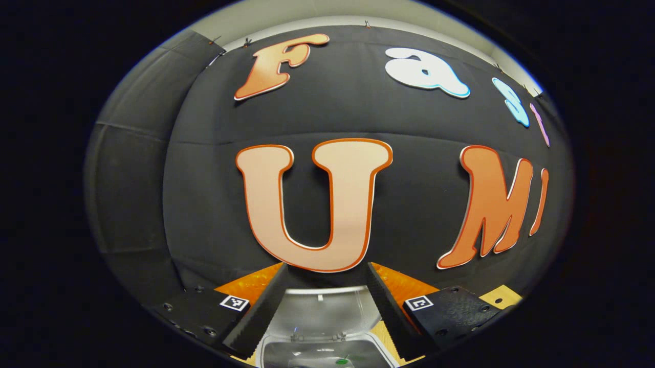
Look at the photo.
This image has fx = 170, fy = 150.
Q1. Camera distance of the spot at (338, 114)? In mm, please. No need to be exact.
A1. 232mm

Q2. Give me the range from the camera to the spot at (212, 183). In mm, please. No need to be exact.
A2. 307mm

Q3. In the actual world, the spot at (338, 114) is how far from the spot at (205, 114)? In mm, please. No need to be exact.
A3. 356mm

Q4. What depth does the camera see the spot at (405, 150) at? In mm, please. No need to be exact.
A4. 215mm

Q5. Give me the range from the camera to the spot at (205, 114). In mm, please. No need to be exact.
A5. 304mm

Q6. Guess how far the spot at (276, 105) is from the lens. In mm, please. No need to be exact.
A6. 248mm

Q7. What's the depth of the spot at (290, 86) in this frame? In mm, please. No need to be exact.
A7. 242mm

